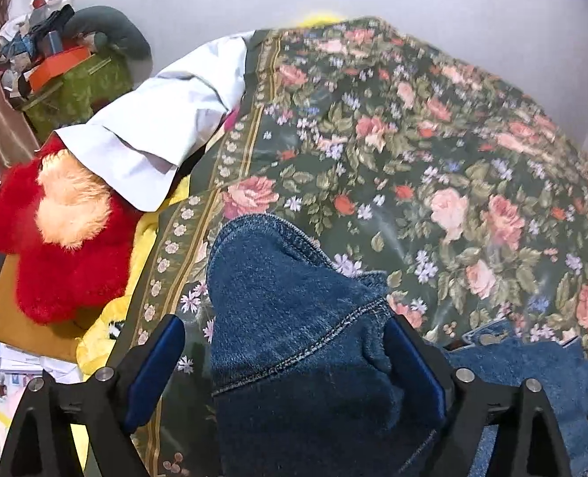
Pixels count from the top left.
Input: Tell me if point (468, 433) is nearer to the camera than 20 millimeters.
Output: No
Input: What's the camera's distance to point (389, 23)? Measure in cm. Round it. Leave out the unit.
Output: 91
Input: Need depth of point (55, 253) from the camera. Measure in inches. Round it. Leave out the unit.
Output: 8
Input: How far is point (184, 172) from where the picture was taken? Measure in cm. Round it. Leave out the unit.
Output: 30
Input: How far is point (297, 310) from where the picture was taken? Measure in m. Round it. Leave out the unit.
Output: 0.11
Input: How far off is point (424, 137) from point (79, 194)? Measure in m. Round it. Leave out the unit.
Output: 0.42
